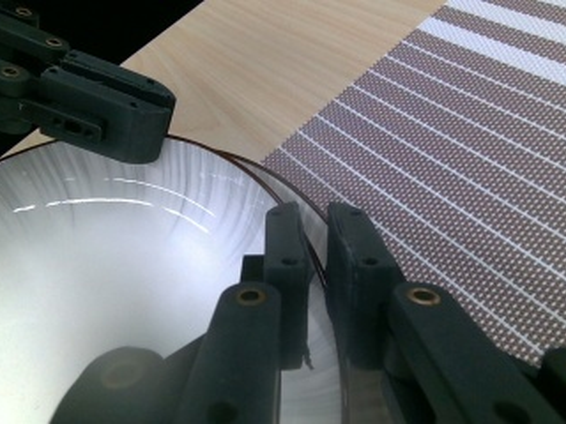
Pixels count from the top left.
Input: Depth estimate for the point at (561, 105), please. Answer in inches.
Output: 6.4 inches
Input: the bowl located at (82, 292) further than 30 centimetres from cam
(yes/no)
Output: no
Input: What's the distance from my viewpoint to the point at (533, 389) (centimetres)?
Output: 4.8 centimetres
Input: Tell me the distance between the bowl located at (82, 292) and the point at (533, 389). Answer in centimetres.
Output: 17.4 centimetres
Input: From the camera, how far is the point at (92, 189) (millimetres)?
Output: 165 millimetres
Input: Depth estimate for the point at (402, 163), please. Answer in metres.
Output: 0.168 metres
